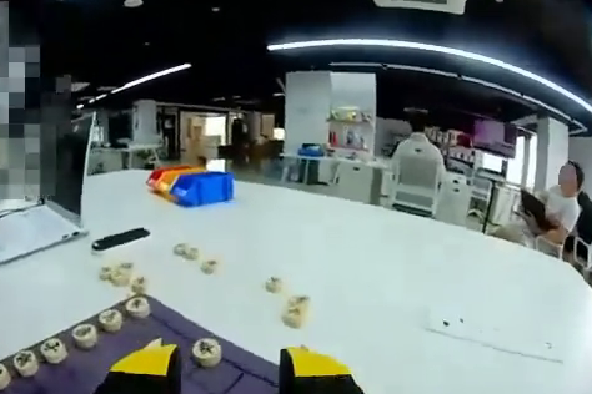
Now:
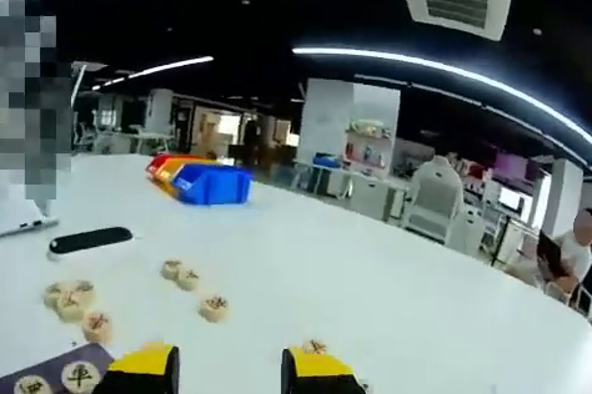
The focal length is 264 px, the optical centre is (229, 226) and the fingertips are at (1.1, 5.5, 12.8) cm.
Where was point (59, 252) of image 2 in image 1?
[100, 249]
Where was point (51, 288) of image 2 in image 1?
[103, 269]
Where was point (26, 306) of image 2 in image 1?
[83, 288]
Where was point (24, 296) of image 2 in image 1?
[80, 282]
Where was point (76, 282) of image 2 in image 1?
[120, 263]
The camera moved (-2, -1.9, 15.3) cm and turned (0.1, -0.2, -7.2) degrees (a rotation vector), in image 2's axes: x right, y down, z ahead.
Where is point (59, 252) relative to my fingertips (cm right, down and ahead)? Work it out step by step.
Match in image 1: (100, 249)
Lens distortion: too large to triangulate
Depth by eye ≈ 26.7 cm
Right of the camera ≈ -20.4 cm
Down from the camera ≈ 3.2 cm
Offset = (right, down, depth) - fingertips = (-20.4, 3.2, 26.7) - (1.1, 5.5, 12.8) = (-21.5, -2.3, 13.9) cm
Would closing now pinch that exact spot? no
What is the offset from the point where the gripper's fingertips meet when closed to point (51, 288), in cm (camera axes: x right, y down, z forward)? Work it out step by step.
Match in image 1: (103, 269)
Lens distortion: too large to triangulate
Depth by eye ≈ 20.8 cm
Right of the camera ≈ -17.2 cm
Down from the camera ≈ 6.1 cm
Offset = (right, down, depth) - fingertips = (-17.2, 6.1, 20.8) - (1.1, 5.5, 12.8) = (-18.3, 0.6, 8.0) cm
Would closing now pinch that exact spot? no
